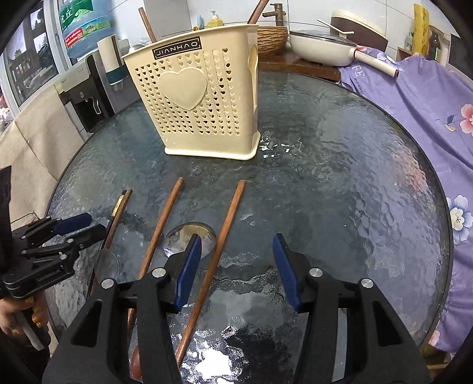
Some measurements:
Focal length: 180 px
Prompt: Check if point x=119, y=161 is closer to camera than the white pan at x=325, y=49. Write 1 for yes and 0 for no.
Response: 1

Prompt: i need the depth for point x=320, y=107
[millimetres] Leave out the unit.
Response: 302

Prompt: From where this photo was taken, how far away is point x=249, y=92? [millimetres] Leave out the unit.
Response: 157

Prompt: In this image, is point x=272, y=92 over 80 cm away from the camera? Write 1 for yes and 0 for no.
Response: 0

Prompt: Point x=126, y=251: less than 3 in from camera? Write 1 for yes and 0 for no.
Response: 0

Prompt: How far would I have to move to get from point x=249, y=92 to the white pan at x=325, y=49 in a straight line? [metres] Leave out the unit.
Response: 0.576

